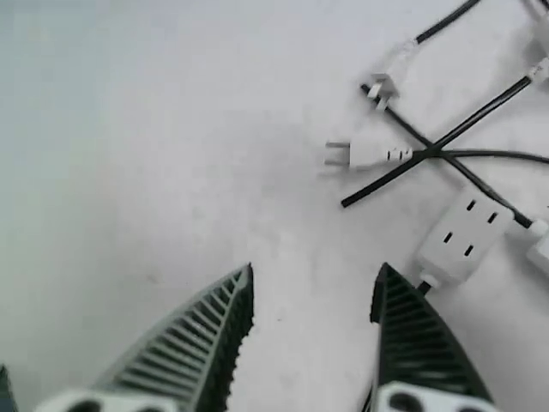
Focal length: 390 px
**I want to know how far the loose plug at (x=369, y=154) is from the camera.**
Looks like 242 mm.

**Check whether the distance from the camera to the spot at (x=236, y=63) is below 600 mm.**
yes

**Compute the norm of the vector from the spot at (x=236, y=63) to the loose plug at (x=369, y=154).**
~129 mm

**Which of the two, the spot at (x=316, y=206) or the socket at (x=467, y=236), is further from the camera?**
Probably the spot at (x=316, y=206).

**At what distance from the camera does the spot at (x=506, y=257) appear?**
It's about 218 mm away.

